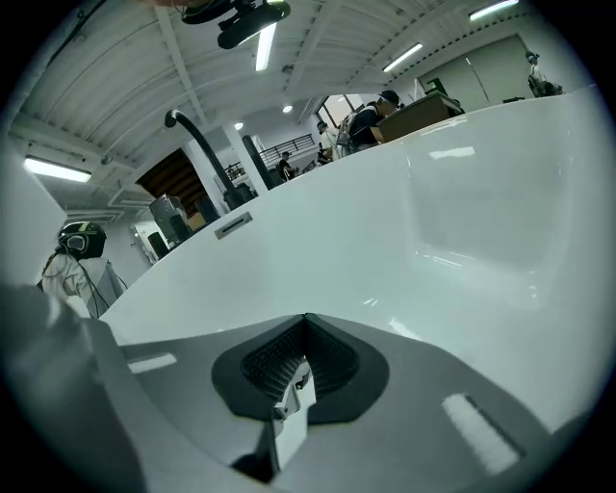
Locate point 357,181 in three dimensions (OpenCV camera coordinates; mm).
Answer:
(154, -206, 443)

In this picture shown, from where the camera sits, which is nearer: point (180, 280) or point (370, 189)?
point (180, 280)

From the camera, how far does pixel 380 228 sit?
1.641 feet

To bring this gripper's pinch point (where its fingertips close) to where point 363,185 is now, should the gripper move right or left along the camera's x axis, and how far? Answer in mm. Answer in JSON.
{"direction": "right", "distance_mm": 183}

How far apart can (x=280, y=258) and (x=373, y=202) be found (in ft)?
1.20

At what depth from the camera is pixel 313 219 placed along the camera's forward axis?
42.7 cm

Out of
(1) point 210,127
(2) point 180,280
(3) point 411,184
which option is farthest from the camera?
(1) point 210,127

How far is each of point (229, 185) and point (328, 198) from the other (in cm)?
32.7

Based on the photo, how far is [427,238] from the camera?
0.46 metres

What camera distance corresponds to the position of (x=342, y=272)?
1.616 feet

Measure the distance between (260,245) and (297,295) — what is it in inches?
8.02

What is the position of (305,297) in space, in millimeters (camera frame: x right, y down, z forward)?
(-16, 176, 470)

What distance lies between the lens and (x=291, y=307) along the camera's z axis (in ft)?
1.51

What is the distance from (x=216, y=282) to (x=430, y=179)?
2.498 ft

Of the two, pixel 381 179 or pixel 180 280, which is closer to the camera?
pixel 180 280

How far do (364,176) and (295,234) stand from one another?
300 mm

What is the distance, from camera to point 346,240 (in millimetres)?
484

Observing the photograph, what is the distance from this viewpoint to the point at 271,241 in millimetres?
400

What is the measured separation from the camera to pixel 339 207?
1.457 ft

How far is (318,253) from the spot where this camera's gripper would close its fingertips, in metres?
0.36

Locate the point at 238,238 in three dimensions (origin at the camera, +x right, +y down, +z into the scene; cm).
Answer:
(-19.2, -1.6, 36.5)

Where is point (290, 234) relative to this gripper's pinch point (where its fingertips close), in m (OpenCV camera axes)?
(-0.051, -0.082, 0.308)

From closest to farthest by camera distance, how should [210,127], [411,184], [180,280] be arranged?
[180,280]
[411,184]
[210,127]

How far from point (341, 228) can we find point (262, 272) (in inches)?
11.03

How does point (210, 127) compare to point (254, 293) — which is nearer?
point (254, 293)

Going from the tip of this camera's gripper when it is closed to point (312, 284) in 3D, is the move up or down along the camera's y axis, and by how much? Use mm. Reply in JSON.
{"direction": "down", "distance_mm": 79}

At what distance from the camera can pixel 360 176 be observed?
443mm
